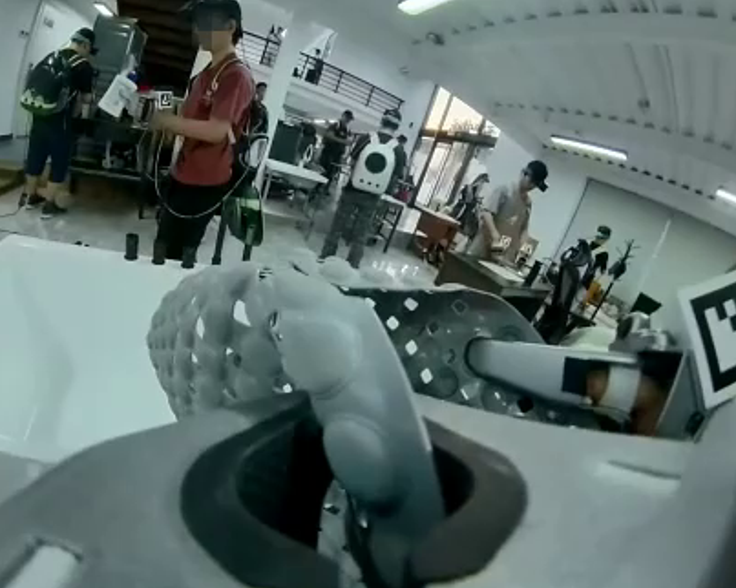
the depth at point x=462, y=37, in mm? 2047 mm.
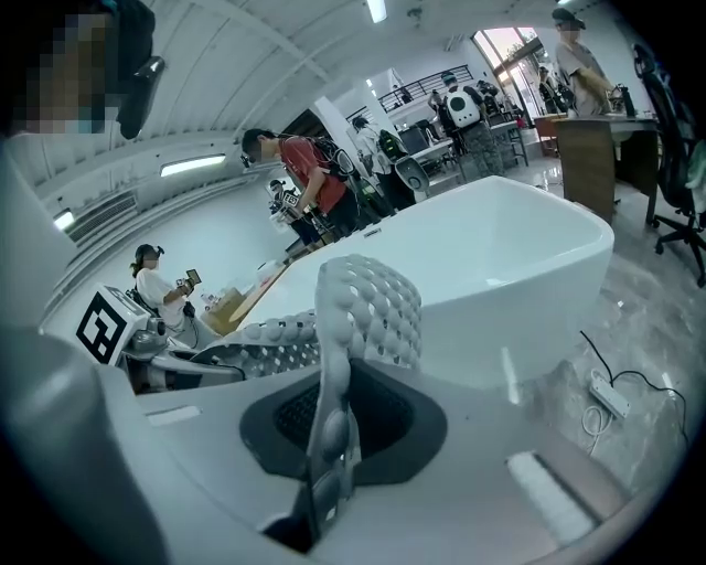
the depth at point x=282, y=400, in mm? 61 mm.
